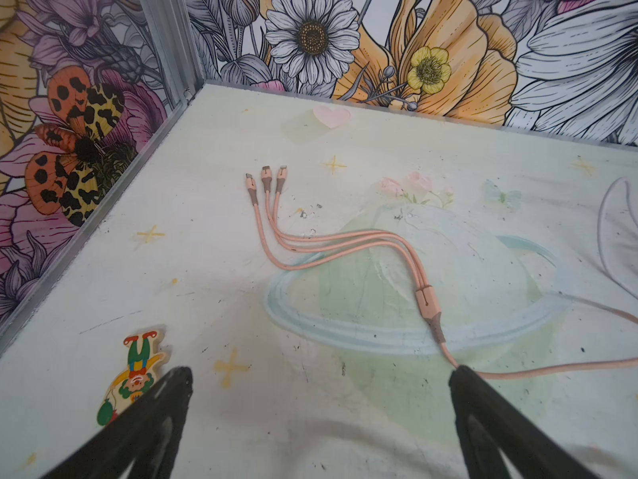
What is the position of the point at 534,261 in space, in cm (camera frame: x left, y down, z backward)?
(-20.7, 1.9, -25.6)

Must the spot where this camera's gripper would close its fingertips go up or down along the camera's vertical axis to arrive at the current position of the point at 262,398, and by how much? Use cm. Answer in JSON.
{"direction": "down", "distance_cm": 5.0}

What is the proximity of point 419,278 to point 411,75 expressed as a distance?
29.9 centimetres

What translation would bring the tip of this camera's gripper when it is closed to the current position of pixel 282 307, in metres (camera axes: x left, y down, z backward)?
(0.029, 0.002, -0.119)

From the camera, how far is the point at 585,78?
1.147 feet

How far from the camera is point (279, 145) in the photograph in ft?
1.057

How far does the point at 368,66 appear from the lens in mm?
380

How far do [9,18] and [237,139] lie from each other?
0.624ft

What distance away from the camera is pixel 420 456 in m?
0.171

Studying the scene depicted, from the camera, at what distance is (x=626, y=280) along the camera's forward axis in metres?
0.251

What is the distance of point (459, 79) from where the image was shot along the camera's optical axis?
374mm

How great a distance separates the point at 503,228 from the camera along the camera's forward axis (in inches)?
10.87

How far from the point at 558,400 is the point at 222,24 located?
1.710 ft

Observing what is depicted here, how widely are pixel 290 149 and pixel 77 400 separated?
0.890 feet

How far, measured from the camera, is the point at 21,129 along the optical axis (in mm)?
224

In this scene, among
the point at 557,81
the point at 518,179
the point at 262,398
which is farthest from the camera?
the point at 557,81

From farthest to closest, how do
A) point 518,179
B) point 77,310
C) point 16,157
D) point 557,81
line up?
point 557,81 → point 518,179 → point 16,157 → point 77,310

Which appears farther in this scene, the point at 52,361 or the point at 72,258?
the point at 72,258

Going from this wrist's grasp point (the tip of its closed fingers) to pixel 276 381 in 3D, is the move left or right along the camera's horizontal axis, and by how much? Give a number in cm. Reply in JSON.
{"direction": "left", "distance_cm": 2.9}

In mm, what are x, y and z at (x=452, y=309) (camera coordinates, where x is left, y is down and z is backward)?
(-111, 54, -224)

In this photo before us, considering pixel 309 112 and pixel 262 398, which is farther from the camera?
pixel 309 112

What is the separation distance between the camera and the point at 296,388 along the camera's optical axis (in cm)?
18.6

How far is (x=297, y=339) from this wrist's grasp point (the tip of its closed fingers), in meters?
0.110

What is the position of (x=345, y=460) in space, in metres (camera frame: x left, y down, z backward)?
(-0.016, 0.125, -0.167)

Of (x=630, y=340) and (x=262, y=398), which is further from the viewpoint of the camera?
(x=630, y=340)

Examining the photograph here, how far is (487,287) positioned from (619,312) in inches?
4.45

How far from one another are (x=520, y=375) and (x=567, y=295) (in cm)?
9.5
